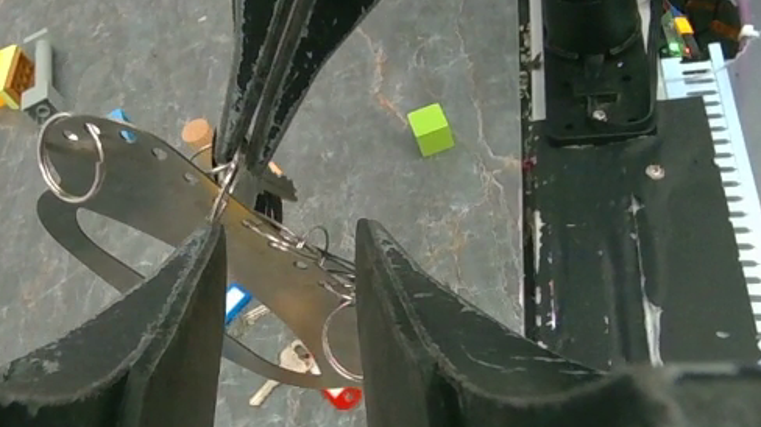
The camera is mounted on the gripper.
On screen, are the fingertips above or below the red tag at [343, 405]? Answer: Above.
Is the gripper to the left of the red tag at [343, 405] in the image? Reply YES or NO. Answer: YES.
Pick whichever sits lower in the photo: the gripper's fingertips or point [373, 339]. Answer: Point [373, 339].
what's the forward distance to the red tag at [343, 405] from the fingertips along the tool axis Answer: 61 mm.
